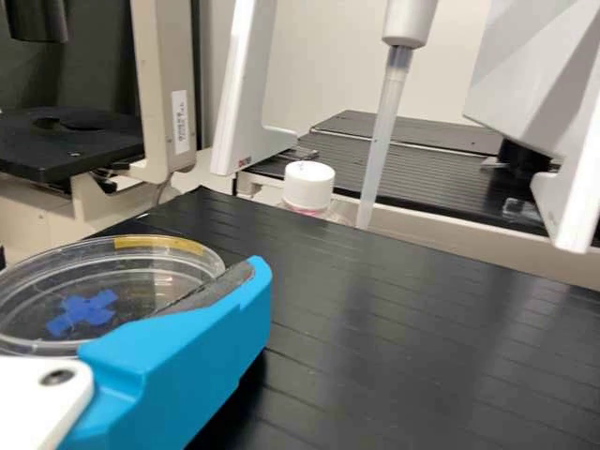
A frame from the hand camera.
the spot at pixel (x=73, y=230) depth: 37.6 centimetres
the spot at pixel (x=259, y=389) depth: 15.4 centimetres
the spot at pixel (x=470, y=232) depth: 34.0 centimetres
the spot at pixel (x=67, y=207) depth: 37.8 centimetres
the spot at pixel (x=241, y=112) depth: 36.8 centimetres
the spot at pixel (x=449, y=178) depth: 45.1 centimetres
